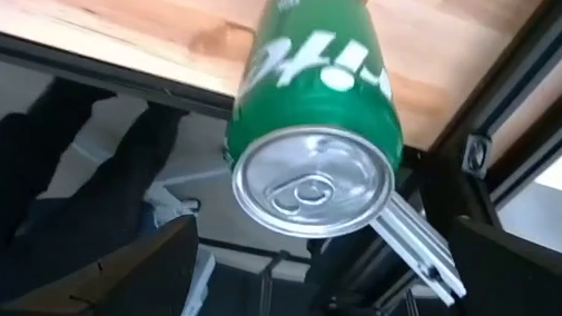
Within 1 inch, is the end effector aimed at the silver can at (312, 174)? yes
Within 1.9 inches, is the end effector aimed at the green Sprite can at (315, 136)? yes
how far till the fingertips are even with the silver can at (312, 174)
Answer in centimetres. 1.7
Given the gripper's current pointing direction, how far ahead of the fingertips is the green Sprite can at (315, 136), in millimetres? 13
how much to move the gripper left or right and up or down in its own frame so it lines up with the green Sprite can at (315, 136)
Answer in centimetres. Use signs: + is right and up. -0.5, 2.5
